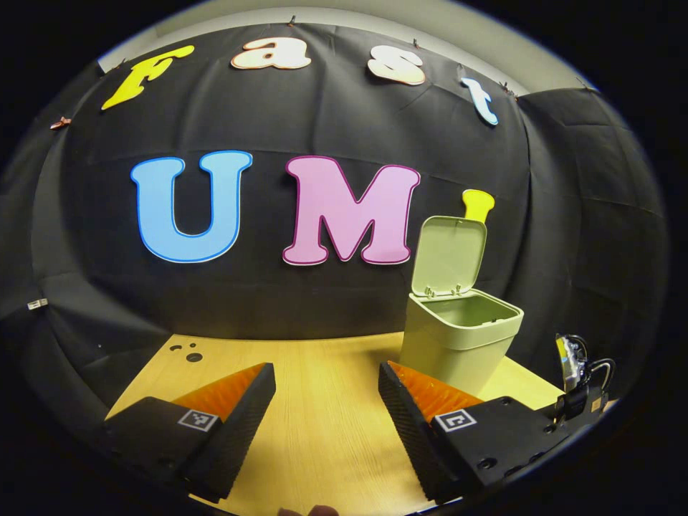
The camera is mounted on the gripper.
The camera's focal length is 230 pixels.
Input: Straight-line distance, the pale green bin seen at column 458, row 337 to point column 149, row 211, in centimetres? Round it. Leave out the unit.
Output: 70
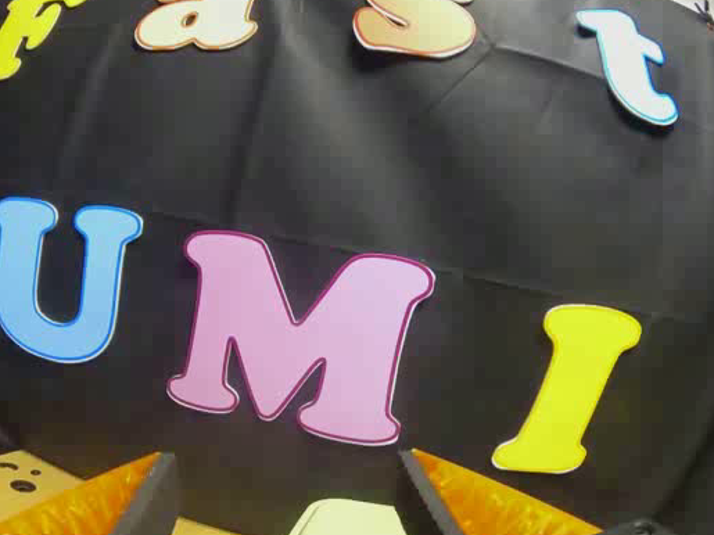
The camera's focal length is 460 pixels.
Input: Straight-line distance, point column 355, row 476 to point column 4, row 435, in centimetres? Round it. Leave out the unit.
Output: 28
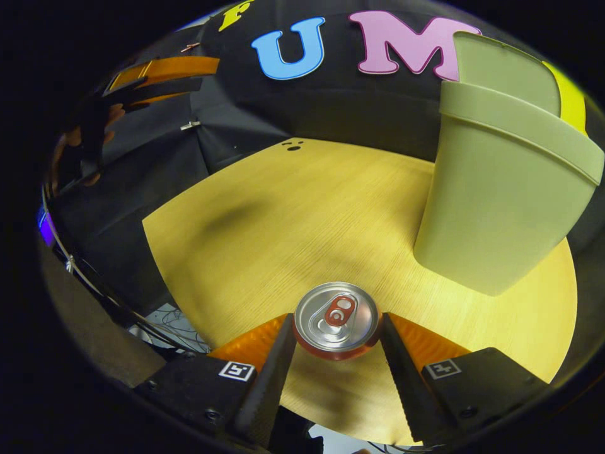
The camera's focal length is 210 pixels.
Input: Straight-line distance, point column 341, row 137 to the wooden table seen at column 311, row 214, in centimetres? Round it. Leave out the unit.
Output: 37
